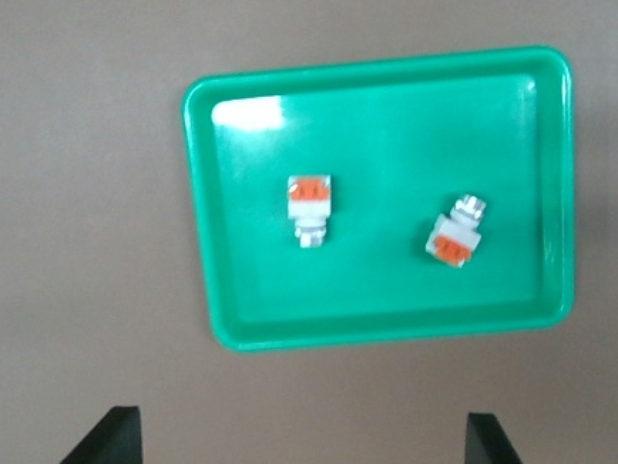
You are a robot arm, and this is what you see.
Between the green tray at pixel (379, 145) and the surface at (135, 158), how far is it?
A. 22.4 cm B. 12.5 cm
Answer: A
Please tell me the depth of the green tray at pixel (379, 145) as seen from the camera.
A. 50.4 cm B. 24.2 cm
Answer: A
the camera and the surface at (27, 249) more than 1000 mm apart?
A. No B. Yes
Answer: A
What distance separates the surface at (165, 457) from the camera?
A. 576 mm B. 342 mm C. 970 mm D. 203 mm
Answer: A
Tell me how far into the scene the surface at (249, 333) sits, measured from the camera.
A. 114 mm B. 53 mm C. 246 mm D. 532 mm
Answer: D
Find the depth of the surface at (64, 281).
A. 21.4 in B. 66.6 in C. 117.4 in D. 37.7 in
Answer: A
